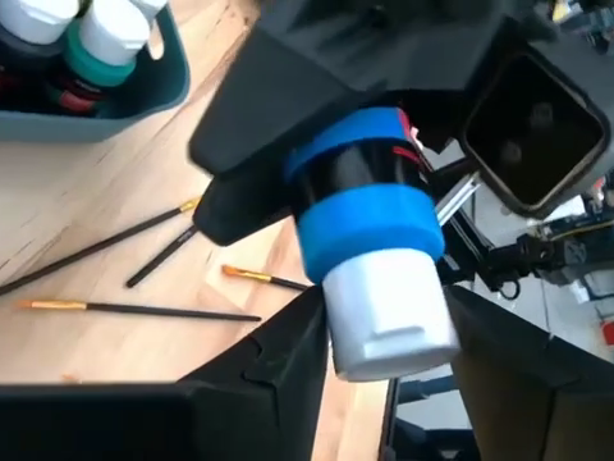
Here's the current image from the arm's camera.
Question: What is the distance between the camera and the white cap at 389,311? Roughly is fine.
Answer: 86 millimetres

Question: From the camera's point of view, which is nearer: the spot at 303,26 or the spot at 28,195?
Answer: the spot at 303,26

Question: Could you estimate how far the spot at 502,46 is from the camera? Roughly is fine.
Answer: 133 millimetres

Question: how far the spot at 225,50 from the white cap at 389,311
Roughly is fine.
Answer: 413 millimetres

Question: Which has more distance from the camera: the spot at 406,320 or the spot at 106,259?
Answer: the spot at 106,259

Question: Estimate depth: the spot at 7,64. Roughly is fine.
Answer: 211 millimetres

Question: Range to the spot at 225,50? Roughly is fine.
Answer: 433 millimetres

